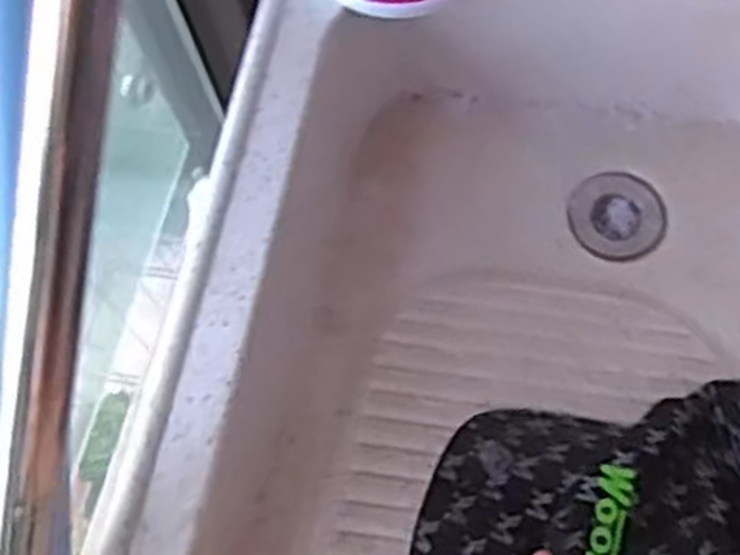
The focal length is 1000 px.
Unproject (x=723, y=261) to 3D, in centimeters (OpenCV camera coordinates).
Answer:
(22.8, -1.1, 63.2)

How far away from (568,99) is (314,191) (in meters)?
0.186

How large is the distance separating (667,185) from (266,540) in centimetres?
33.5

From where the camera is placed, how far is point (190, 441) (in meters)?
0.493

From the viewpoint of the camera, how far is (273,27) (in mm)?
573

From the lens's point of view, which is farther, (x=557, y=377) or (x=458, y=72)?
(x=458, y=72)

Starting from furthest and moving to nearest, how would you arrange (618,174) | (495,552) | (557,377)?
(618,174) > (557,377) > (495,552)

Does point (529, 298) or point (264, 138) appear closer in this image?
point (264, 138)

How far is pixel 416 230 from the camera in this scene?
2.135 feet

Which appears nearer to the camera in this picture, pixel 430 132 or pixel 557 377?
pixel 557 377

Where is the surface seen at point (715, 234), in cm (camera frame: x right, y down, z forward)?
(22.6, -2.8, 63.8)

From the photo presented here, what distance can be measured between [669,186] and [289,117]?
0.866 ft

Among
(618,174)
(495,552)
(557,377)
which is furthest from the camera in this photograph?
(618,174)

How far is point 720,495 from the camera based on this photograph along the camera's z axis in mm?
536

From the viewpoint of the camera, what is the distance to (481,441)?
540 millimetres

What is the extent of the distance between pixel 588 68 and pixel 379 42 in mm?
144

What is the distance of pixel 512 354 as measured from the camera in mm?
600

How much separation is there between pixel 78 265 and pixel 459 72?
409 mm

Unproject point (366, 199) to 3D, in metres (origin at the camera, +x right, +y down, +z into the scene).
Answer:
(-0.002, -0.053, 0.658)

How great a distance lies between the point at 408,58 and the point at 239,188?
0.194 metres

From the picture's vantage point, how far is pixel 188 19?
0.713m

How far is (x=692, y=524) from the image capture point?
52.4cm

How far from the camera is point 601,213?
0.649 metres
